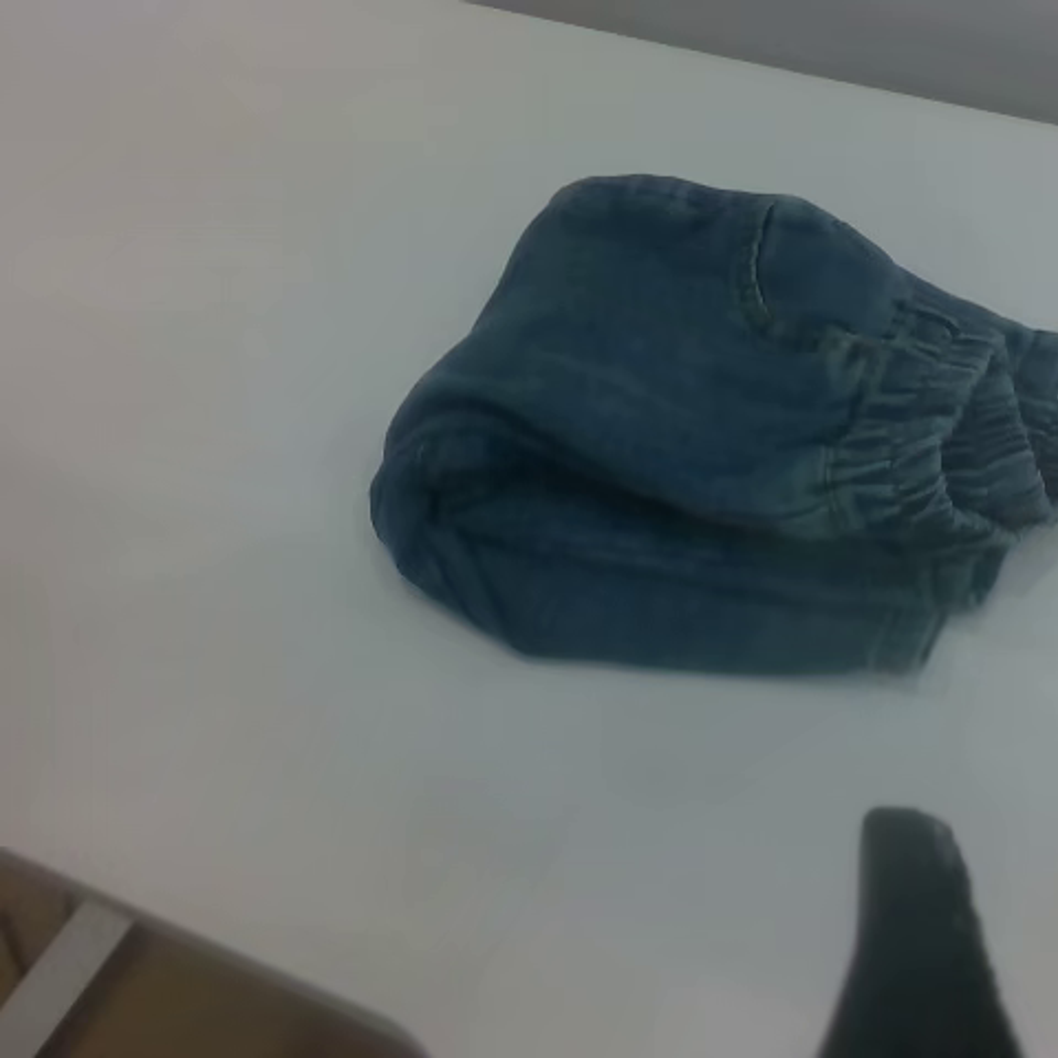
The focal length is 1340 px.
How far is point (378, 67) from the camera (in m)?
0.787
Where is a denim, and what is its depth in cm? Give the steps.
Location: (717, 441)
Edge pixels: (472, 329), (985, 593)
Size in the image = √((985 − 472)² + (593 − 329)²) = 577 px
Physical size ≈ 24.1 cm
Distance from the camera = focal length × physical size ÷ size in the image = 1340 × 24.1 ÷ 577 = 56.0 cm
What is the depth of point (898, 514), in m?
0.481
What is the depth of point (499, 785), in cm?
48.6
